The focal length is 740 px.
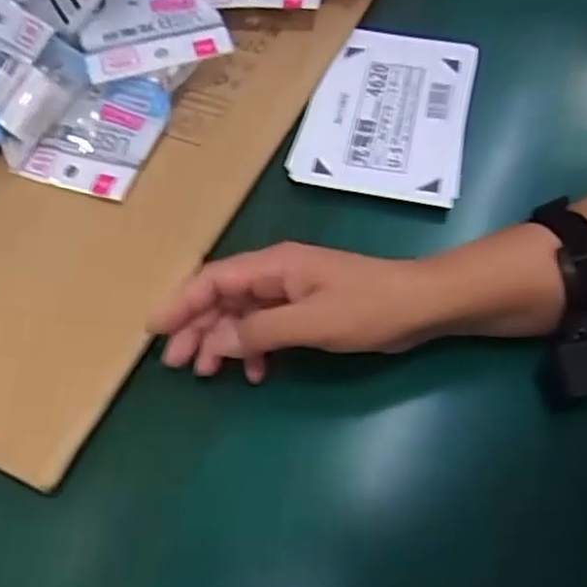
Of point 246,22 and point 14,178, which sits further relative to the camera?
point 246,22

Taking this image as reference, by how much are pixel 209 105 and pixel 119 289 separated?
0.152 metres

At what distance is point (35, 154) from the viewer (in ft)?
1.632

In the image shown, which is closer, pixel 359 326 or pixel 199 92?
pixel 359 326

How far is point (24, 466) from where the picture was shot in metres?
0.460

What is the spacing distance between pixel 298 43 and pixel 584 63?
0.286 metres

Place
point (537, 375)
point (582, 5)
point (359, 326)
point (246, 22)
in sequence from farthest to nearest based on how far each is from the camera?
point (582, 5)
point (246, 22)
point (537, 375)
point (359, 326)

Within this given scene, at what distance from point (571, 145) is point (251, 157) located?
0.366 metres

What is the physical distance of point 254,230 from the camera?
0.491 m

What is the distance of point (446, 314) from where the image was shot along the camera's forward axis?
38.5 centimetres

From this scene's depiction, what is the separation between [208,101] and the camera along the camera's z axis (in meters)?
0.519

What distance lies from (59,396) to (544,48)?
503 mm

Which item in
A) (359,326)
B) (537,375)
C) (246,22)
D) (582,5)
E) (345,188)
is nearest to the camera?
(359,326)

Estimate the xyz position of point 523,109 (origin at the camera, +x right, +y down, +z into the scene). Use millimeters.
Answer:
(213, -171, 688)

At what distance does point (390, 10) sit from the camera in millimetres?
605

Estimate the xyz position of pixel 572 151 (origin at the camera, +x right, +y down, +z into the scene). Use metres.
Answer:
(0.268, -0.136, 0.714)

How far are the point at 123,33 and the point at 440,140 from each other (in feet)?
0.755

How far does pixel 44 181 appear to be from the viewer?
490mm

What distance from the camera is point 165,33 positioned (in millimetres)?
500

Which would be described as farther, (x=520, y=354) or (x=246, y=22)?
(x=246, y=22)

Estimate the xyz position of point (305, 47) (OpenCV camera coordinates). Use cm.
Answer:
(0.9, -18.6, 55.4)

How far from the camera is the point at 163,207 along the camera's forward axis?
1.538 ft

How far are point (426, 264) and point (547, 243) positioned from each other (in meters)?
0.066
